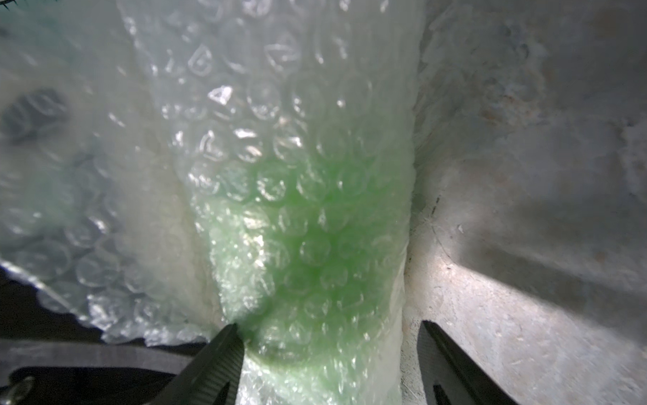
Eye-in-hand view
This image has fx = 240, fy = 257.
<question>how far is the spot at (263, 308) from the spot at (416, 147) in real life</question>
<answer>About 3.5 inches.</answer>
<question>what depth is the spot at (416, 147) at</question>
<answer>About 4.4 inches.</answer>
<question>I'd like to know the distance between the spot at (410, 280) and the spot at (238, 350).</question>
<answer>About 3.5 inches.</answer>
<question>Tell me the distance from the camera to the spot at (410, 280).</question>
<answer>About 5.1 inches.</answer>
<question>Give the depth of the spot at (238, 350) relative to the camera.</question>
<answer>About 3.7 inches.</answer>
